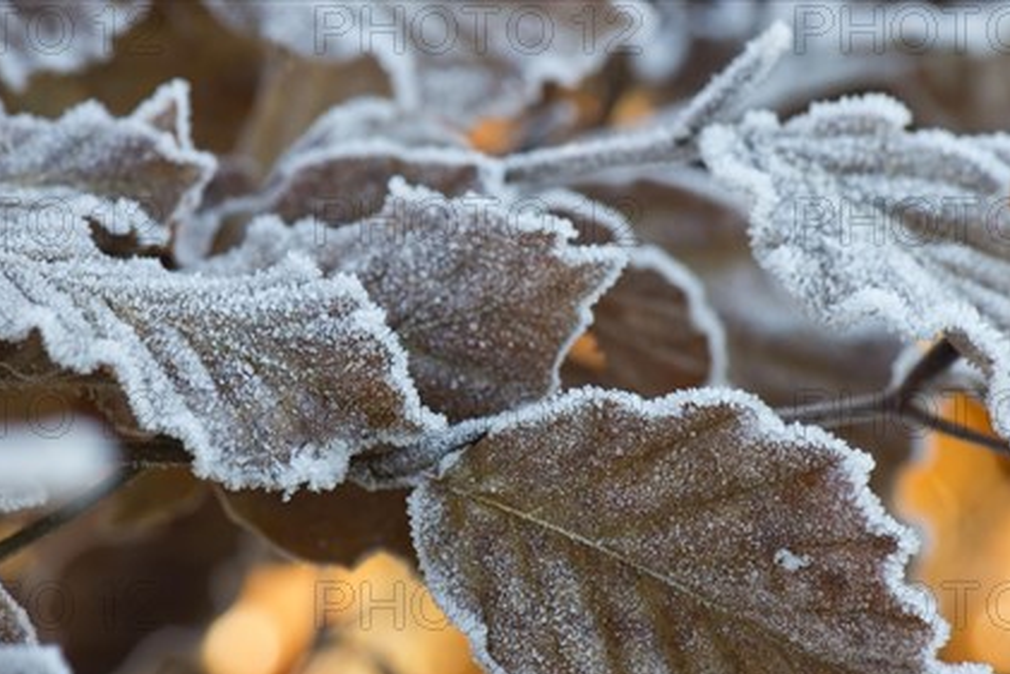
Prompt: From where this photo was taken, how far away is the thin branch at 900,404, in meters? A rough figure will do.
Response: 0.26 m.

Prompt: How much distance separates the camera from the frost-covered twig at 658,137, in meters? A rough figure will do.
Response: 0.26 m.

